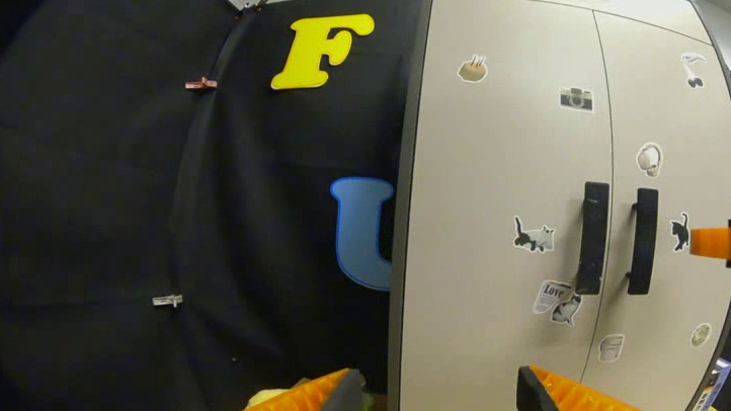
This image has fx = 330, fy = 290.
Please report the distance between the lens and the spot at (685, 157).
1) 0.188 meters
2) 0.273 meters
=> 2) 0.273 meters
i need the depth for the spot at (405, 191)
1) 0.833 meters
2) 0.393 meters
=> 2) 0.393 meters
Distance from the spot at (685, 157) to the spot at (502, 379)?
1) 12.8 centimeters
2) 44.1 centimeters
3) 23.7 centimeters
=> 2) 44.1 centimeters
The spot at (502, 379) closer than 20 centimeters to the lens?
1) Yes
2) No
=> 2) No
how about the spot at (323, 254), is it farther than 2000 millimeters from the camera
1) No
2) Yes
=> 1) No
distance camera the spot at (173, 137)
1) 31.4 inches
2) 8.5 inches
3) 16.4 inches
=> 1) 31.4 inches
